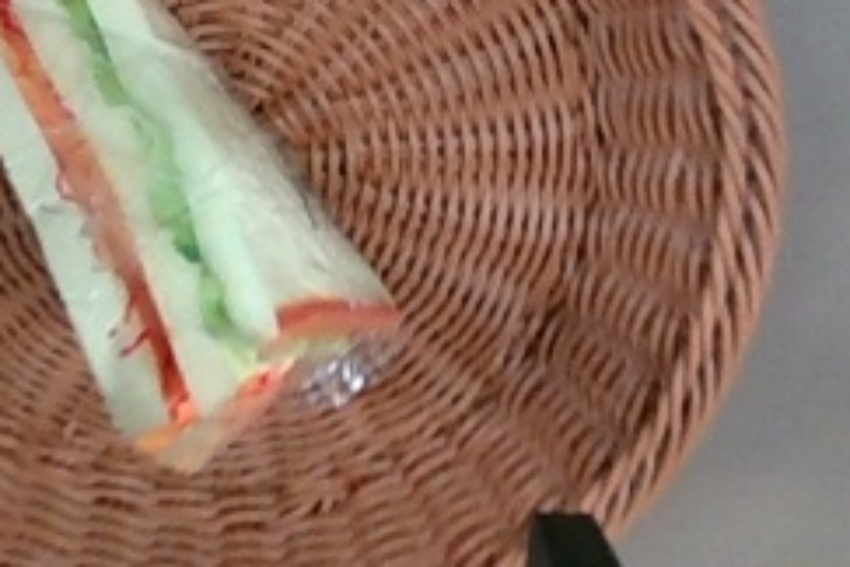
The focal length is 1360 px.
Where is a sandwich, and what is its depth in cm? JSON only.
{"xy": [208, 285], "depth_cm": 29.5}
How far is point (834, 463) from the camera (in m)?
0.417
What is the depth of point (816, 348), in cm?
40.8
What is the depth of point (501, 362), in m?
0.402
